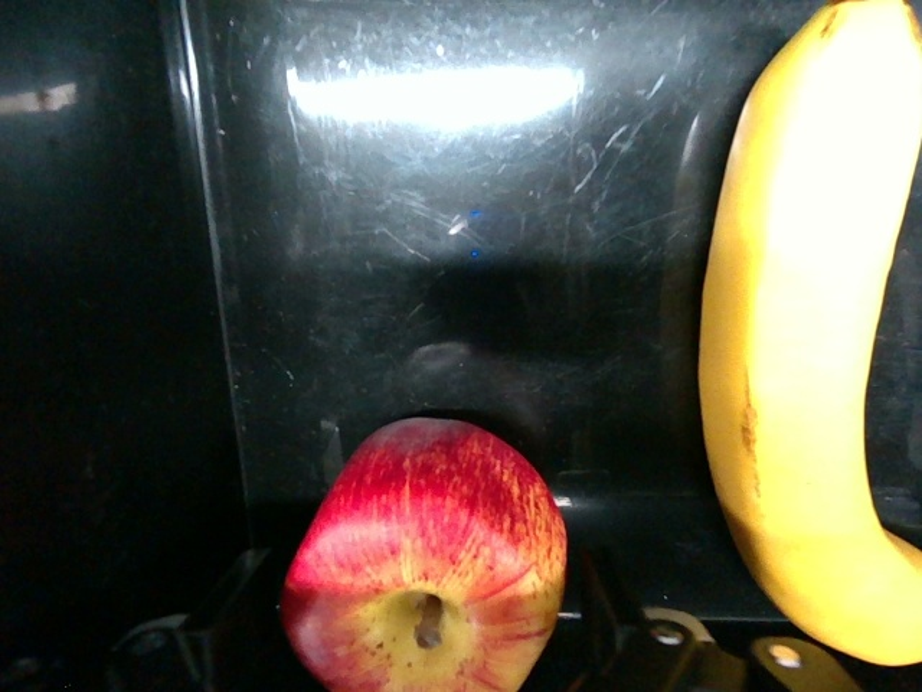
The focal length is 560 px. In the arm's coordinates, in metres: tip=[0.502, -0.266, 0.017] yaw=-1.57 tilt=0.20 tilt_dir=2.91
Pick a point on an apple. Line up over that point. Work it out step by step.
Apple: pixel (424, 583)
Going straight down, the gripper lands at: (430, 563)
Error right in the picture ~ 0.005 m
Error up in the picture ~ 0.029 m, after correcting for the viewing angle (in raw pixels, the point is below the landing spot)
Picture right, in the arm's axes = (cos(yaw), sin(yaw)) = (cos(-1.57), sin(-1.57)) = (0.001, -1.000)
Picture up, in the arm's axes = (-sin(yaw), cos(yaw)) = (1.000, 0.001)
Move = error right * picture right + error up * picture up = 0.005 * (0.001, -1.000) + 0.029 * (1.000, 0.001) = (0.029, -0.005) m
Target = tip + move = (0.502, -0.266) + (0.029, -0.005) = (0.531, -0.271) m
Distance to move = sqrt(0.029**2 + (-0.005)**2) = 0.029 m
Lined up before moving (within 0.02 m)? 0.029 >= 0.02, so no
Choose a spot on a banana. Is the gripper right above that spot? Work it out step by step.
Banana: pixel (824, 152)
Going straight down, the gripper lands at: (430, 563)
Error right in the picture ~ 0.090 m
Error up in the picture ~ 0.112 m
Picture right, in the arm's axes = (cos(yaw), sin(yaw)) = (cos(-1.57), sin(-1.57)) = (0.001, -1.000)
Picture up, in the arm's axes = (-sin(yaw), cos(yaw)) = (1.000, 0.001)
Move = error right * picture right + error up * picture up = 0.090 * (0.001, -1.000) + 0.112 * (1.000, 0.001) = (0.112, -0.090) m
Target = tip + move = (0.502, -0.266) + (0.112, -0.090) = (0.614, -0.356) m
Distance to move = sqrt(0.112**2 + (-0.090)**2) = 0.144 m
Lined up (within 0.02 m)? 0.144 >= 0.02, so no
